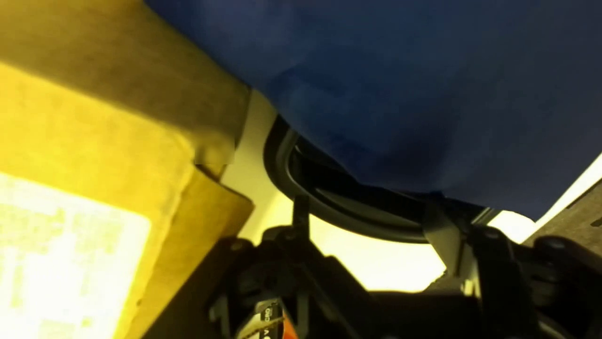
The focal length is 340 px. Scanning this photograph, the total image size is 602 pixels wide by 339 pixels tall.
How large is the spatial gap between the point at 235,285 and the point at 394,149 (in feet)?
0.283

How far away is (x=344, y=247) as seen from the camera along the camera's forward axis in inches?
10.98

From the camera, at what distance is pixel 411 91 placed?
0.441 ft

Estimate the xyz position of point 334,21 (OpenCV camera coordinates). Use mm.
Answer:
(11, -52, 121)

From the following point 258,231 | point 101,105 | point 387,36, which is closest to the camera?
point 101,105

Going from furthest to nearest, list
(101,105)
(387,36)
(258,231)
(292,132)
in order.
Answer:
(258,231) > (292,132) > (387,36) > (101,105)

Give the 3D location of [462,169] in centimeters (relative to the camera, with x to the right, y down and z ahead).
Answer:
(7.3, -0.1, 15.8)

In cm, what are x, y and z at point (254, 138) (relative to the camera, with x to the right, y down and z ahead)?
(-2.9, -1.9, 20.5)

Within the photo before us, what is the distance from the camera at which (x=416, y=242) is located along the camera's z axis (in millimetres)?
241

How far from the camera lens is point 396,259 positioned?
287 mm

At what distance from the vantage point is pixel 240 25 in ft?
0.403

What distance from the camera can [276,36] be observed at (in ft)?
0.407

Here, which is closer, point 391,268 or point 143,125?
point 143,125

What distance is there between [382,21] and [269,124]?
9.4 centimetres

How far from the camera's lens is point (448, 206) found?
0.146 meters

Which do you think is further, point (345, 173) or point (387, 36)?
point (345, 173)

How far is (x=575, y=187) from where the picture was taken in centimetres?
24.2

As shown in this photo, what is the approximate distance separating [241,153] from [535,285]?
0.159 metres

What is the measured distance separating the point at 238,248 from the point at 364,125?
7.0cm

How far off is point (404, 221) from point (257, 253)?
142mm

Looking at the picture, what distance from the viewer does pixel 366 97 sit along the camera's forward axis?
136 millimetres

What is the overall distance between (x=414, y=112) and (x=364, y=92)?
2.2 cm

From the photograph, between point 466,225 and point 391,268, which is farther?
point 391,268
